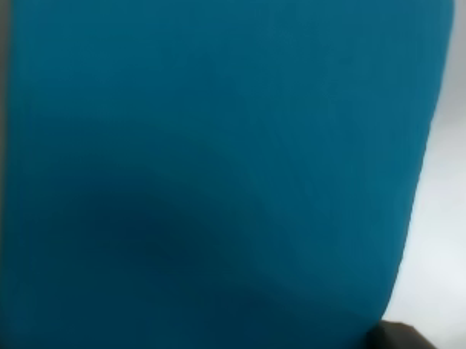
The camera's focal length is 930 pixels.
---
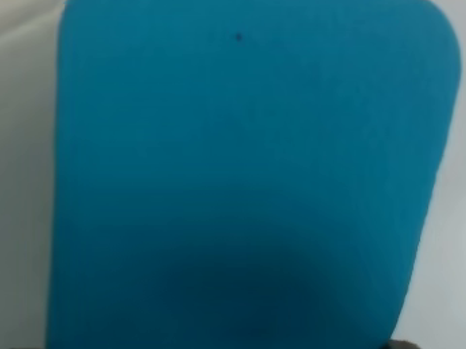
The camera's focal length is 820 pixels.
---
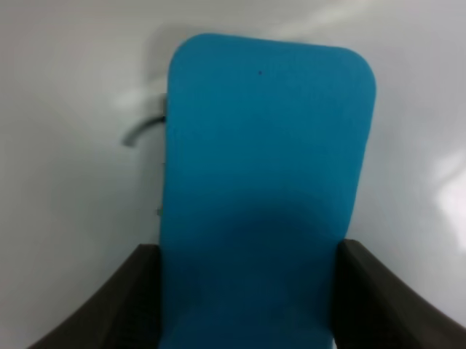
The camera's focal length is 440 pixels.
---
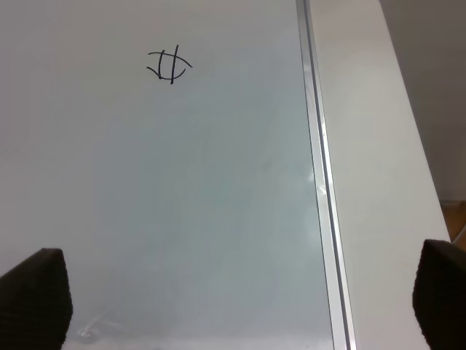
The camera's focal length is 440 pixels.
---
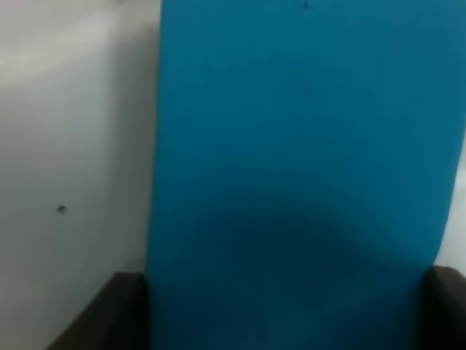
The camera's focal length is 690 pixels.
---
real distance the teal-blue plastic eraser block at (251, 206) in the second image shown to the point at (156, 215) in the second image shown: 12 millimeters
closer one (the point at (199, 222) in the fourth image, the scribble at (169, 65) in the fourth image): the point at (199, 222) in the fourth image
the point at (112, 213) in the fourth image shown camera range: 401 millimeters
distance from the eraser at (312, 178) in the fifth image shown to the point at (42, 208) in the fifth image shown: 47 millimeters
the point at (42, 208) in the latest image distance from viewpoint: 121 millimeters
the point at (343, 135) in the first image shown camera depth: 106 millimeters
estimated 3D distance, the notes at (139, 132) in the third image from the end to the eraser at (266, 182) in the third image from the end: 41 millimeters
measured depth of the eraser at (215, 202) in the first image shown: 106 millimeters
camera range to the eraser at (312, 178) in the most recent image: 107 millimeters
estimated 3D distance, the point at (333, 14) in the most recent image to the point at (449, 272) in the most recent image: 48 millimeters
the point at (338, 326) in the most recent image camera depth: 112 millimeters
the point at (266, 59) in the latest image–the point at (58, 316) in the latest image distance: 59 millimeters
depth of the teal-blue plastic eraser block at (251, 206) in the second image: 105 millimeters
